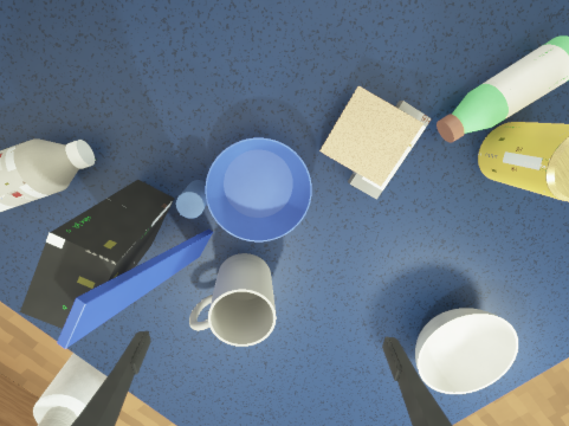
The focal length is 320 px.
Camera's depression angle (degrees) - 71°
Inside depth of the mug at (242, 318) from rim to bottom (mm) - 93 mm
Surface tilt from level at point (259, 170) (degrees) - 0°
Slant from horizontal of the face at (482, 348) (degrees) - 47°
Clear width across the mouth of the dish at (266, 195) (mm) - 121 mm
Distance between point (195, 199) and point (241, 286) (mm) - 111 mm
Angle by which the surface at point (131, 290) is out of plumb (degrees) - 17°
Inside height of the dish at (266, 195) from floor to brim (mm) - 41 mm
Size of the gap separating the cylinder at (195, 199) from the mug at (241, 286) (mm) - 85 mm
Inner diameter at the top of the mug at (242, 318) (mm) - 73 mm
